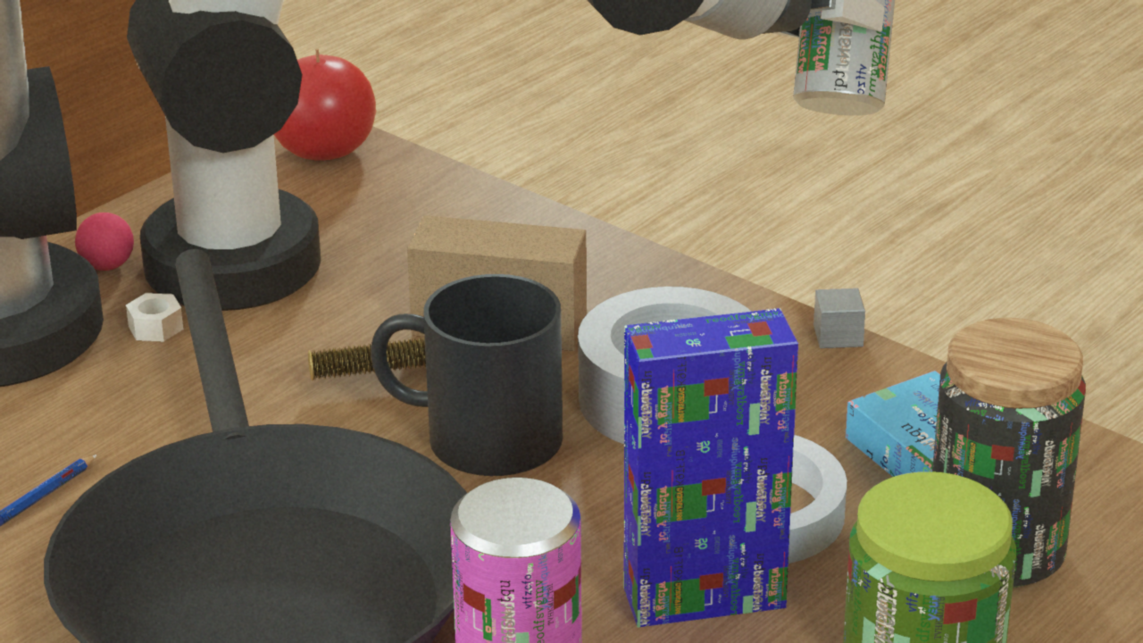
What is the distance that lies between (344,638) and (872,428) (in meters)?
0.352

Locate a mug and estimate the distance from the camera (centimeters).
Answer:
(486, 383), 146.0 centimeters

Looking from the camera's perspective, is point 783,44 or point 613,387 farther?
point 783,44

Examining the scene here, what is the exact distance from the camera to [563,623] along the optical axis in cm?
126.8

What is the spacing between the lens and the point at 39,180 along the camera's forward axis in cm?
153.5

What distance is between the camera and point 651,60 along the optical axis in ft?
11.983

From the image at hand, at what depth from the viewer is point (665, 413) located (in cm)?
129.8

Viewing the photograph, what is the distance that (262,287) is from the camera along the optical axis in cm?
165.4

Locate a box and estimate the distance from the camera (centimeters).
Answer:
[708, 465], 132.1 centimeters

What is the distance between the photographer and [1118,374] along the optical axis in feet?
9.585

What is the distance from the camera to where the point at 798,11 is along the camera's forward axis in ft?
5.614

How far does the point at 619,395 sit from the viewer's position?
150.6cm

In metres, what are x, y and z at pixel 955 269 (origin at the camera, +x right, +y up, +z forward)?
(0.485, 0.066, 3.132)

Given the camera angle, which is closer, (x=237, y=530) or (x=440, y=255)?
(x=237, y=530)

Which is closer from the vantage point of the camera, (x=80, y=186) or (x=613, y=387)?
(x=613, y=387)

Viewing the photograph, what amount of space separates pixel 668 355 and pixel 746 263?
1877 mm

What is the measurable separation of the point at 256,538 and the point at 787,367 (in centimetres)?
34.2

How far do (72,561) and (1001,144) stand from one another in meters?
2.250

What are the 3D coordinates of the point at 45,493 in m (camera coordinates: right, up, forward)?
(-0.313, -0.102, 1.477)
